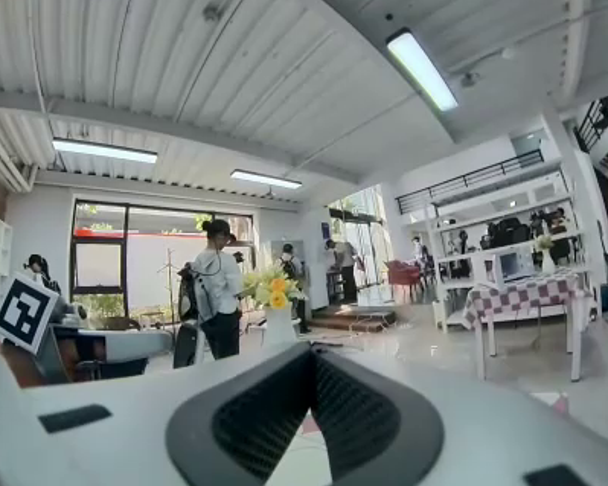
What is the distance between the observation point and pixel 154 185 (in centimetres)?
375.3

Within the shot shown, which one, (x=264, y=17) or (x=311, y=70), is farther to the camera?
(x=311, y=70)

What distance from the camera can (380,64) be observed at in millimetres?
1616

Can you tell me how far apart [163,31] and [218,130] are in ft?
4.802

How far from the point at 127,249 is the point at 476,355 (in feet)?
17.203

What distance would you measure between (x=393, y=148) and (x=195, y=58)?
3174 mm

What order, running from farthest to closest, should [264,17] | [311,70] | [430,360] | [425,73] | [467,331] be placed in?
[467,331], [430,360], [311,70], [425,73], [264,17]

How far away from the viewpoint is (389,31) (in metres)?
1.443

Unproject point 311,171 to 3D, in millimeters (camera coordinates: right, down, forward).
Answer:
(123, -1182, 3676)

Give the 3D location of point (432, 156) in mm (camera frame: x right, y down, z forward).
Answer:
(2197, -1466, 3458)

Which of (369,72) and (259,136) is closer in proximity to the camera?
(369,72)

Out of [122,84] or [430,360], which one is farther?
[430,360]

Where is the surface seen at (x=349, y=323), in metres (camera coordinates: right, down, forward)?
(0.830, 1.491, 4.096)

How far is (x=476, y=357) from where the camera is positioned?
1913mm

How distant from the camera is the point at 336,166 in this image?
4076mm

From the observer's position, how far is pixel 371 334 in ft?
11.865

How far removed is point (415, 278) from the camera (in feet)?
16.833

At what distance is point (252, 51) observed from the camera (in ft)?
5.197

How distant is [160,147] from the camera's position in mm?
2749

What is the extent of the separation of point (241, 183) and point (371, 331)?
3654mm

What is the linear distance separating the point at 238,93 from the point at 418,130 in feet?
8.458

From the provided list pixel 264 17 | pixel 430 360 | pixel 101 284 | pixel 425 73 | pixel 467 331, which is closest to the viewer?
pixel 264 17

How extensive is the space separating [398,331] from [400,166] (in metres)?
2.891
